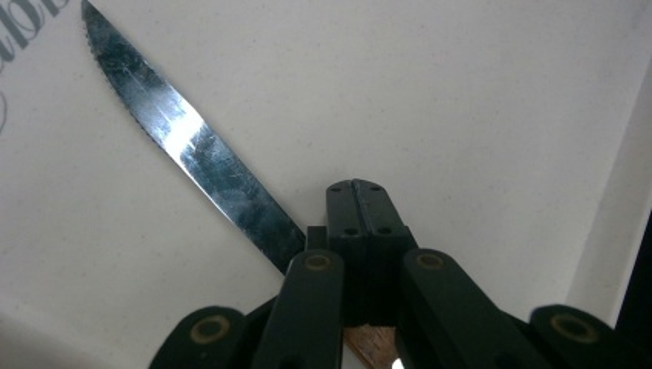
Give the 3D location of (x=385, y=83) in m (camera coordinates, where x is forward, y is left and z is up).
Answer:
(0.126, -0.022, 0.038)

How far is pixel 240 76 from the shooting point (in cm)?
11.4

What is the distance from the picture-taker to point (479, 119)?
13.3 cm

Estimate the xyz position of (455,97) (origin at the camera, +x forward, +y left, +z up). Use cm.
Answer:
(13.2, -5.1, 3.5)

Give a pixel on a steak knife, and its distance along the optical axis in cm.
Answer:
(185, 146), 10.7 cm

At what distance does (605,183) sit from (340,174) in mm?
116

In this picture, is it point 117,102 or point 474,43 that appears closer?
point 117,102

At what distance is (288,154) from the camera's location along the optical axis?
114mm

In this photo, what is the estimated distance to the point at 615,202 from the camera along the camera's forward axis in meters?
0.135

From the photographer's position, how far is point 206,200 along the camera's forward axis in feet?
0.348

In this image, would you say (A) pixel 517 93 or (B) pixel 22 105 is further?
(A) pixel 517 93

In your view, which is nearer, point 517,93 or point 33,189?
point 33,189

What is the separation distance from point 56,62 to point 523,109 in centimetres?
16.9

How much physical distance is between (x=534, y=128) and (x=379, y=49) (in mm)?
73

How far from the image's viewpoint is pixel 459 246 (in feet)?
0.405

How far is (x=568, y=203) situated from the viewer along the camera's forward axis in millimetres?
136

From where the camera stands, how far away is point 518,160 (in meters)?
0.134

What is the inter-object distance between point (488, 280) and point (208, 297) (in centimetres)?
9.9
